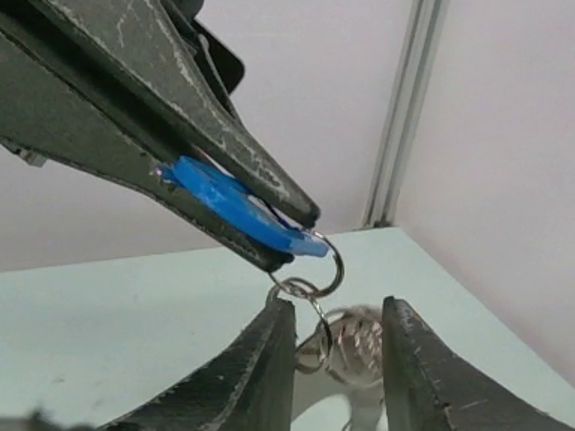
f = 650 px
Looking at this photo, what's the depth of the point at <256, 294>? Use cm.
The depth is 70 cm.
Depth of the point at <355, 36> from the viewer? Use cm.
Looks like 80 cm.
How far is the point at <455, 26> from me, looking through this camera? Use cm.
That's 78 cm.
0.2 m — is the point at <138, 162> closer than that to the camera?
yep
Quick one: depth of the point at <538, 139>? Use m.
I'd say 0.68 m.
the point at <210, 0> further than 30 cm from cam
yep
